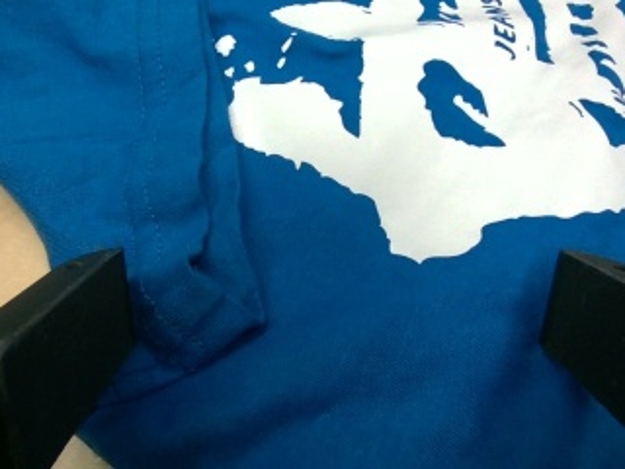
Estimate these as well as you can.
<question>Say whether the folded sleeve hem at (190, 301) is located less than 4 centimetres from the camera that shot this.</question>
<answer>Nope</answer>
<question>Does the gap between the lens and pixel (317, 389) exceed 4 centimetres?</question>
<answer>Yep</answer>
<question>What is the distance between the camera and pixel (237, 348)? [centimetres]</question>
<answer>Its depth is about 8.6 centimetres.</answer>
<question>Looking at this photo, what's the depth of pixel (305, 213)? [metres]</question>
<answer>It's roughly 0.098 metres from the lens.</answer>
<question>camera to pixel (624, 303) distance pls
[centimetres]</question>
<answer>I'd say 7.2 centimetres.</answer>
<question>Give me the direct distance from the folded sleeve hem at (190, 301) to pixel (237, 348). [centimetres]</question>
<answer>Estimated: 1.3 centimetres.</answer>
